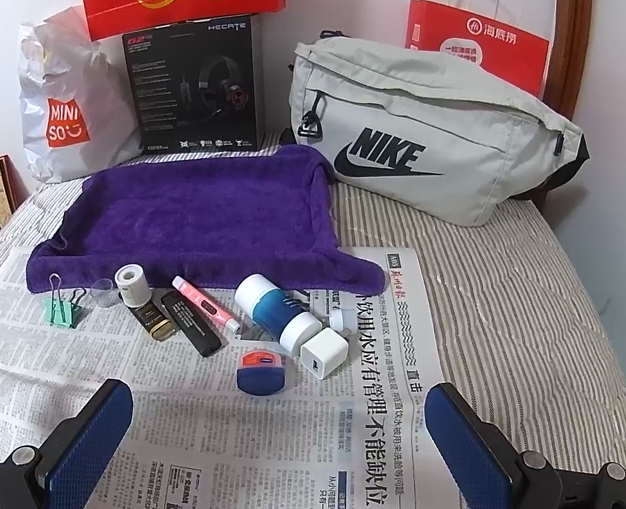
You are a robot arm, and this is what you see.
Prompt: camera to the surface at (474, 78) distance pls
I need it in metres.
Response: 0.357

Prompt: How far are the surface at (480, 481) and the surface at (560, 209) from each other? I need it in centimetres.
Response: 69.8

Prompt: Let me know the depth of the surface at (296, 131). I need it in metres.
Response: 0.478

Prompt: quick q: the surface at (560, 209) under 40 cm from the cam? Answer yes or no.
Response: No

